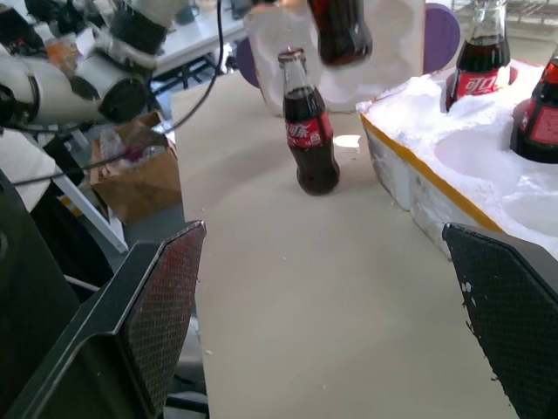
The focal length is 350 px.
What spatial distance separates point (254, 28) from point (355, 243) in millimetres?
349

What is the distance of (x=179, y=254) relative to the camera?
0.082 meters

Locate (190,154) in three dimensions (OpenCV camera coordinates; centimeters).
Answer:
(-15.0, -9.7, 61.3)

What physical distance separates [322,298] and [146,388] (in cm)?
29.7

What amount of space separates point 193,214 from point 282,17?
0.306 meters

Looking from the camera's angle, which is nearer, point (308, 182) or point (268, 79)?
point (308, 182)

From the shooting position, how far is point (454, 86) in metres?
0.366

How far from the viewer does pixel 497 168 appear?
11.83 inches

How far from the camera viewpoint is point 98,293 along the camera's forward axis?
0.064 metres

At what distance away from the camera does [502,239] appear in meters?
0.076

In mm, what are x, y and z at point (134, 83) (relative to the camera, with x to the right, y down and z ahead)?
(-161, -145, 395)

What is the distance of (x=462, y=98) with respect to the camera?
1.163ft

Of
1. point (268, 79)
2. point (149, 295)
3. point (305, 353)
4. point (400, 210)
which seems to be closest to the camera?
point (149, 295)

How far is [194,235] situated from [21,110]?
349 millimetres

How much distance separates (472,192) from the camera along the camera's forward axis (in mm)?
261

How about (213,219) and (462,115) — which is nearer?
(462,115)

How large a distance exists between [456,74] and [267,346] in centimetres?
34.1

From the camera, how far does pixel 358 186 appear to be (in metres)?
0.446

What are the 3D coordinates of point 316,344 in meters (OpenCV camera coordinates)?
(0.039, 0.124, 0.315)

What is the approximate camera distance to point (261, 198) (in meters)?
0.478

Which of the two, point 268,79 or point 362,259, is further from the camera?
point 268,79

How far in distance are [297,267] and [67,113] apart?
304 mm

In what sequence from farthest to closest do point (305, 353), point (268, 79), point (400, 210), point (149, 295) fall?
1. point (268, 79)
2. point (400, 210)
3. point (305, 353)
4. point (149, 295)
